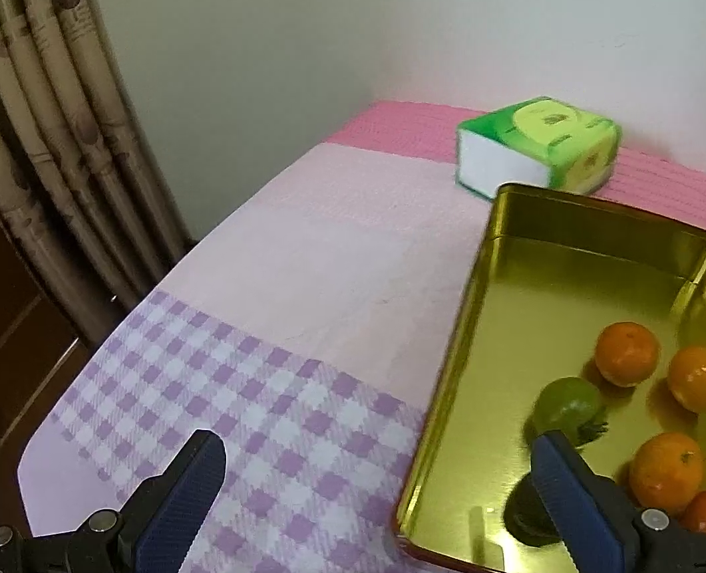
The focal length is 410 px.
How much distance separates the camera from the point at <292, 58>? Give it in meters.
0.558m
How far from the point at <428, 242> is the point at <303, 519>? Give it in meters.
0.210m
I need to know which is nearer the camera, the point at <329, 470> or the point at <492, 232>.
the point at <329, 470>
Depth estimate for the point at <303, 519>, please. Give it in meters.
0.174m
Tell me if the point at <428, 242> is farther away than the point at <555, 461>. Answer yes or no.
yes
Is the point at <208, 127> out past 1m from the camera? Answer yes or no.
no
